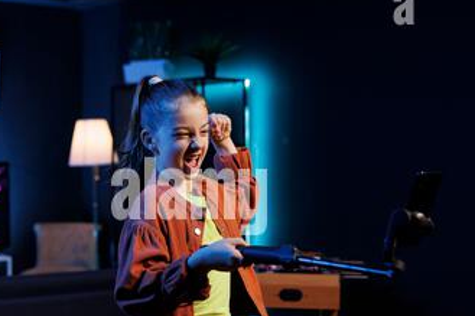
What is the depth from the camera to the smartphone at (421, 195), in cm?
133.5
